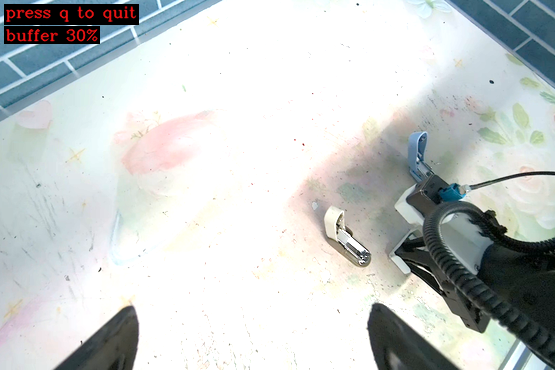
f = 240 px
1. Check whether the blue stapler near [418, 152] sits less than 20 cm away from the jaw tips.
No.
